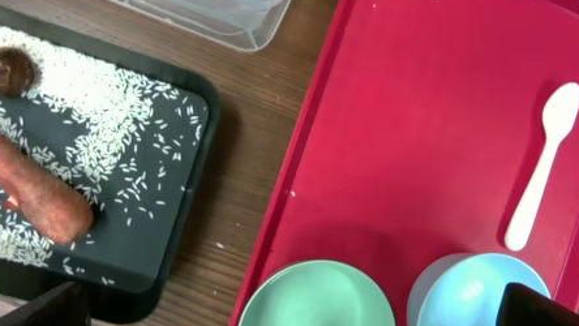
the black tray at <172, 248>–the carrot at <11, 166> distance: 127 millimeters.
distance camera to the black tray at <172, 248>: 333 millimeters.
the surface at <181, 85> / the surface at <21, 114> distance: 120 millimeters.
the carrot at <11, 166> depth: 295 millimeters.
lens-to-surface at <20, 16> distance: 313 millimeters.
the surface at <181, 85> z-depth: 334 millimeters.
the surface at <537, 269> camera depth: 386 millimeters.
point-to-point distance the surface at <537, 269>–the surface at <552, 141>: 118 millimeters.
